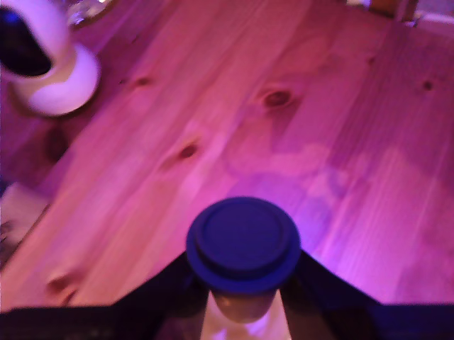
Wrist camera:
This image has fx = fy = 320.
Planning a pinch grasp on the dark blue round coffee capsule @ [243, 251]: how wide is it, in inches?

Probably around 1.2in.

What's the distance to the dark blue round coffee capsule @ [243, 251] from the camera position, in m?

Somewhere near 0.082m.

